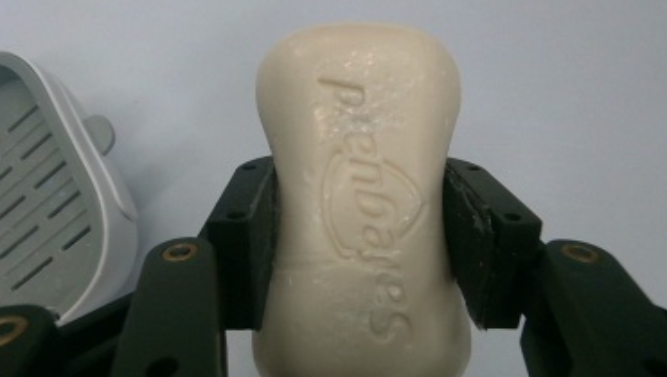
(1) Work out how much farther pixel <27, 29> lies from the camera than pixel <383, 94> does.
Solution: approximately 15.2 cm
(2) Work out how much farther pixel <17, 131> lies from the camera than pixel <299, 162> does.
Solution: approximately 9.3 cm
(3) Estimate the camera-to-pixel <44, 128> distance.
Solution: approximately 17.2 cm
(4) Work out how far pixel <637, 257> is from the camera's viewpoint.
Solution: approximately 19.9 cm
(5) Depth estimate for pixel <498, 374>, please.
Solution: approximately 18.3 cm
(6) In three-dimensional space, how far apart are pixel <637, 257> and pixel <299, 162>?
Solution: approximately 20.5 cm
